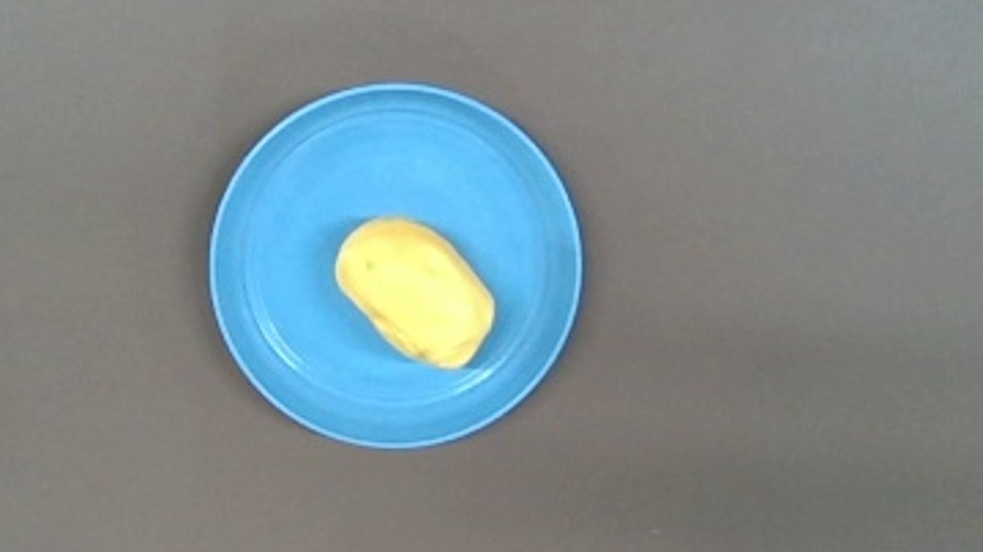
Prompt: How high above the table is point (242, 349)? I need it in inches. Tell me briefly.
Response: Measured up from the table, point (242, 349) is at 0.7 inches.

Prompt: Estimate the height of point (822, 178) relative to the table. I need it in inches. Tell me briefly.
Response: Measured up from the table, point (822, 178) is at 0.0 inches.

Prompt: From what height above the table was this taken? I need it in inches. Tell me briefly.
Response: The camera is 22.6 inches above the table.

